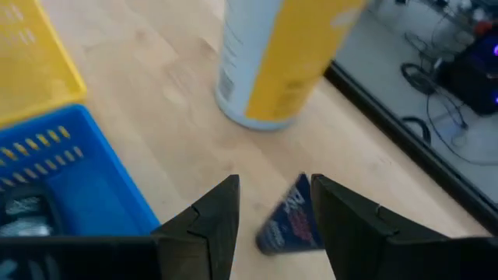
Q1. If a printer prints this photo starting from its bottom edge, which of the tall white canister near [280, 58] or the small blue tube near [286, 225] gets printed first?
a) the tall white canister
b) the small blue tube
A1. b

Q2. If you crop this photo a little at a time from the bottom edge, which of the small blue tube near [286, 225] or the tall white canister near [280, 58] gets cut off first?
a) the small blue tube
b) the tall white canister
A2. a

